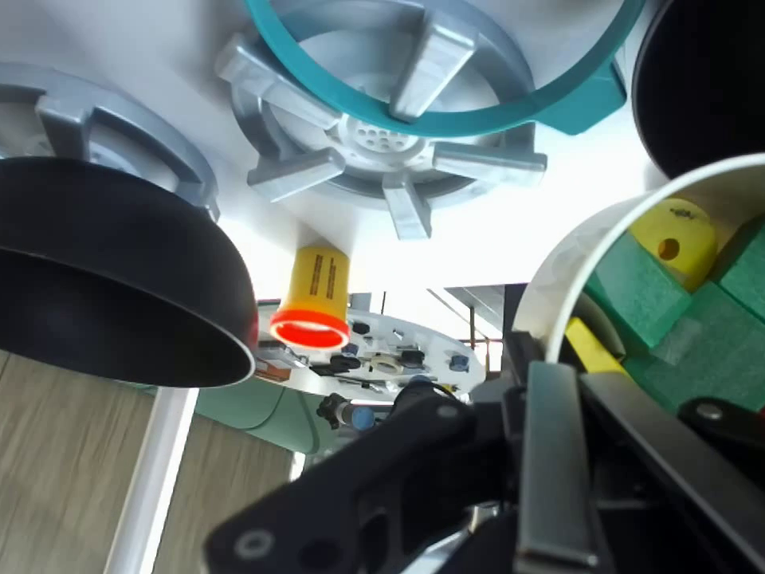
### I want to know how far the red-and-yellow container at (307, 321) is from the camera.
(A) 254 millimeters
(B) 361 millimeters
(B)

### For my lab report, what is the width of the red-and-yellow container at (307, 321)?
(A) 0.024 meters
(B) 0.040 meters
(B)

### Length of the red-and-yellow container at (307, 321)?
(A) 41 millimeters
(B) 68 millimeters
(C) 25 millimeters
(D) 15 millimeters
(B)

